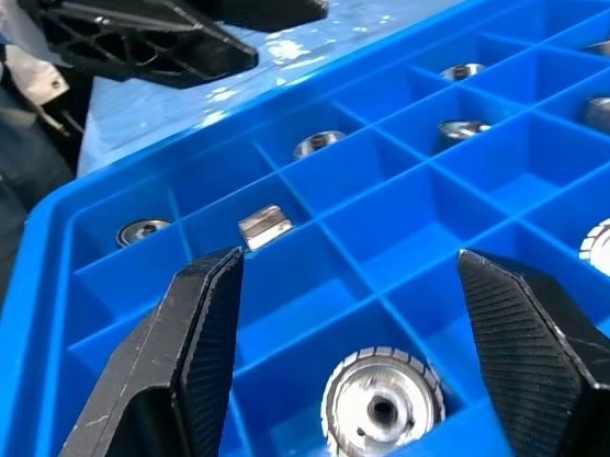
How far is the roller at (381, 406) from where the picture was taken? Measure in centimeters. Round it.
The depth is 13 cm.
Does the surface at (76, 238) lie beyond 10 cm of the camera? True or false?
True.
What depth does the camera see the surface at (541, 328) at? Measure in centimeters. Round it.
7 cm or so.
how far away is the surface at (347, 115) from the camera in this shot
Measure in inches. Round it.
It's 10 in away.
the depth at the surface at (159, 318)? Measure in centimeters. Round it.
Somewhere near 7 cm.
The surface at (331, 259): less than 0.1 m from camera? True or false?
False.
